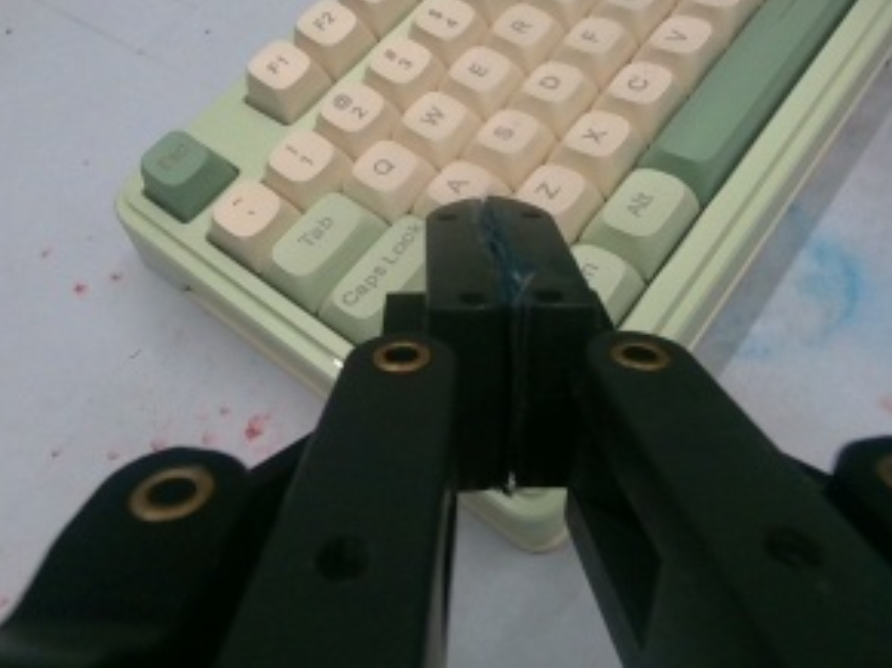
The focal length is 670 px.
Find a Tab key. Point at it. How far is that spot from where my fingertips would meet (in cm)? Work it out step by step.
Where the fingertips would meet: at (477, 272), depth: about 10.8 cm
Tab key: at (308, 237), depth: about 15.2 cm
Ahead = object depth - fingertip depth = 15.2 - 10.8 = 4.4 cm
Right of the fingertips: about -3.7 cm
Down from the fingertips: about -1.0 cm
Distance = sqrt(ahead^2 + right^2 + down^2) = sqrt(4.4^2 + (-3.7)^2 + (-1.0)^2) = 5.8 cm
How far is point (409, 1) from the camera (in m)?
0.191
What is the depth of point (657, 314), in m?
0.136
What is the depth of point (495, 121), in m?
0.162
